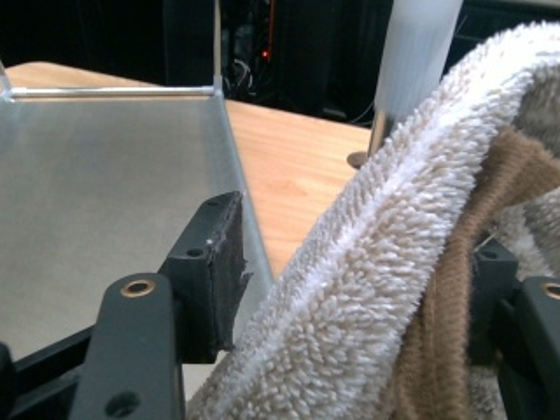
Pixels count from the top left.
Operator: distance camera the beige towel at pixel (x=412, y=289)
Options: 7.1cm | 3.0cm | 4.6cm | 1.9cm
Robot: 7.1cm
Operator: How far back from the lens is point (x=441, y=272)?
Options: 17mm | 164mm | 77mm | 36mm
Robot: 77mm
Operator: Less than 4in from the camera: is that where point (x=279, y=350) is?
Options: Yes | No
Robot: Yes
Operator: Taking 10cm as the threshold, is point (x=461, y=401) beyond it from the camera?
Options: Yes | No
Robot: No
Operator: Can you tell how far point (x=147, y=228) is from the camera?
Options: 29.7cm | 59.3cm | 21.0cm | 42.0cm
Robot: 29.7cm
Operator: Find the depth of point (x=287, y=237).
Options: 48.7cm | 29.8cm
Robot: 29.8cm
